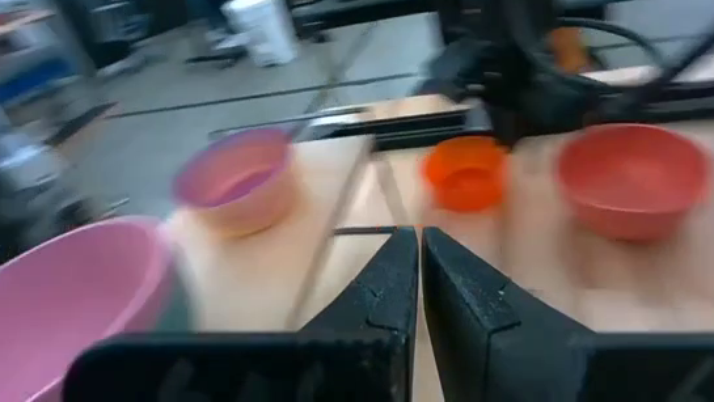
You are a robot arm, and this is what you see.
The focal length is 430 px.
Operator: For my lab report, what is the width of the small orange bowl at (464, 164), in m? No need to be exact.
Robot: 0.11 meters
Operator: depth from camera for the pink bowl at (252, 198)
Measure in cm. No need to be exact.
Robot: 35 centimeters
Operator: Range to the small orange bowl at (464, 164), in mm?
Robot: 619 millimeters
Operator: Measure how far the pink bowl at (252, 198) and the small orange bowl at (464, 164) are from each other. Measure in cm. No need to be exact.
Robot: 35 centimeters
